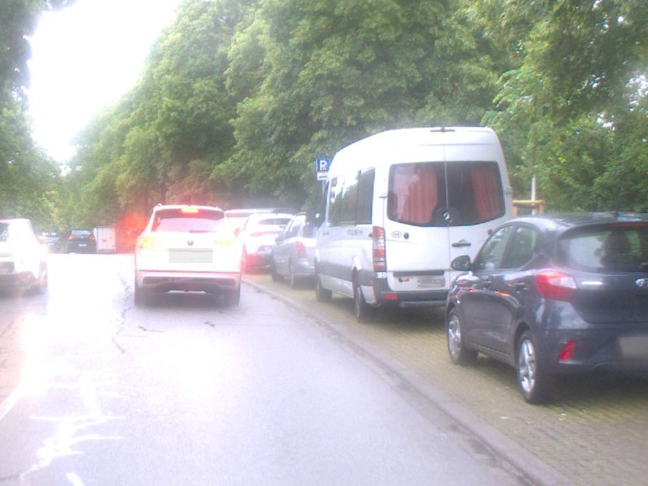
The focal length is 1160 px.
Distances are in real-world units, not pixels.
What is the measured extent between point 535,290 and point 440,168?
5.86 m

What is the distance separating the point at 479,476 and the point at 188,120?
5601 cm

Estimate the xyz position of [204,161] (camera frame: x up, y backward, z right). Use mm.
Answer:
(4204, -62913, -6515)

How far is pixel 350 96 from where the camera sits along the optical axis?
37869 millimetres

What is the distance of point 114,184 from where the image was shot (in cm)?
6993

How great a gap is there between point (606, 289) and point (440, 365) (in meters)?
3.09

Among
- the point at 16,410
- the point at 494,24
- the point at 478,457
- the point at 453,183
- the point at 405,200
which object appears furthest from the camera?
the point at 453,183

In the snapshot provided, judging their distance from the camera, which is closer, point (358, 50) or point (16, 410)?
point (16, 410)

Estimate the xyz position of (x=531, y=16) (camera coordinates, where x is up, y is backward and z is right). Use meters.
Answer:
(2.46, -13.40, 2.36)

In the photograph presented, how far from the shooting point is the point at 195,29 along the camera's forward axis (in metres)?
63.3

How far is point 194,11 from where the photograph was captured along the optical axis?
2515 inches

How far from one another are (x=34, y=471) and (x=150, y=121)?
2541 inches

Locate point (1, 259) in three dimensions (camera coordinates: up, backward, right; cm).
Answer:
(-32, -2304, -646)

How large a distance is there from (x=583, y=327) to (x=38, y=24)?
12.3 metres

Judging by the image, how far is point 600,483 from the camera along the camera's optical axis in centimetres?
682

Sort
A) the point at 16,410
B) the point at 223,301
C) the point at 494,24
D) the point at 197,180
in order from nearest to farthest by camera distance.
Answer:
1. the point at 16,410
2. the point at 494,24
3. the point at 223,301
4. the point at 197,180

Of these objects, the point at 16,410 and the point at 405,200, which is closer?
the point at 16,410

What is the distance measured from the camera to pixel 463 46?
38313 millimetres

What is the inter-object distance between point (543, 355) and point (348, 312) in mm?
9533

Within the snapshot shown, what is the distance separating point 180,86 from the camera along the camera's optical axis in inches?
2455

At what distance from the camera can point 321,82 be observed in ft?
125

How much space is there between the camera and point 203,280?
1860 cm
